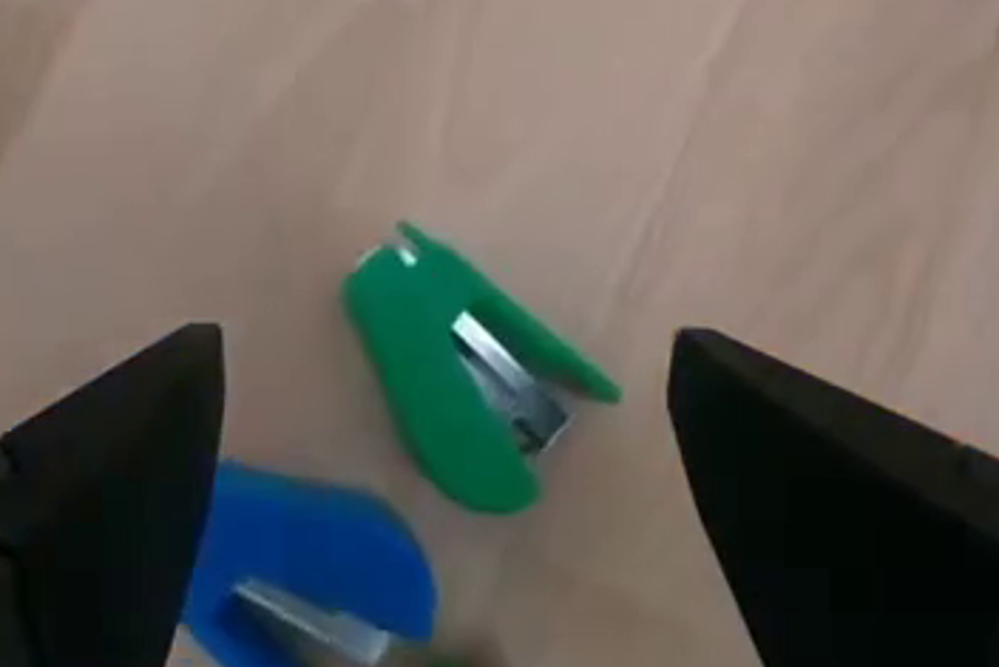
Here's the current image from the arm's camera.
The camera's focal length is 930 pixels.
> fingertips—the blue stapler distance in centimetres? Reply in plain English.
That's about 3.6cm.
